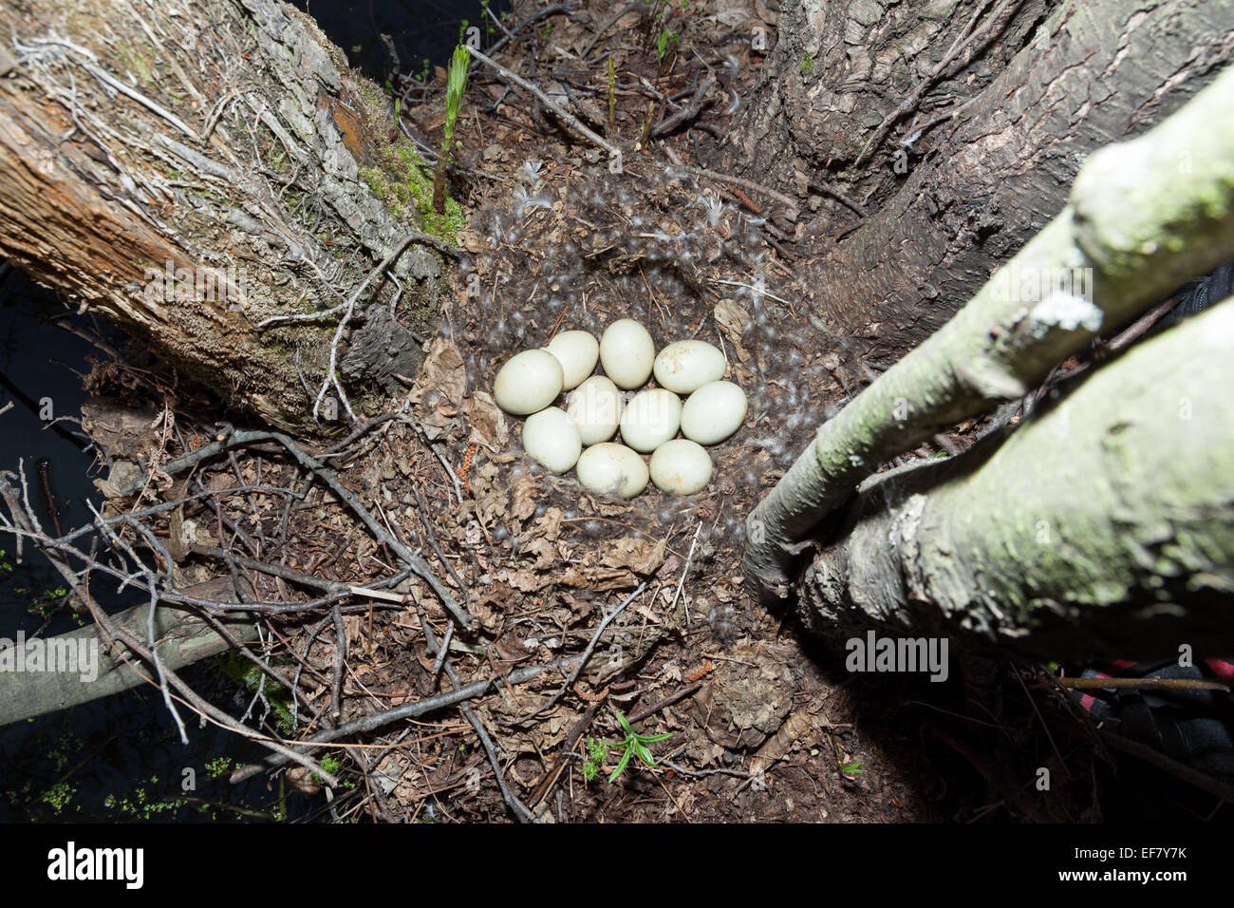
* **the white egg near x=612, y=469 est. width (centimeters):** 4
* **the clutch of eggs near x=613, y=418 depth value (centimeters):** 68
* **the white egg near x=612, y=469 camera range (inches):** 25
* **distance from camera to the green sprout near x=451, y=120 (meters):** 0.59
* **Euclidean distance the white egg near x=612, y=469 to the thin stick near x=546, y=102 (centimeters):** 32
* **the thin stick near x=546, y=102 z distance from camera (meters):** 0.68
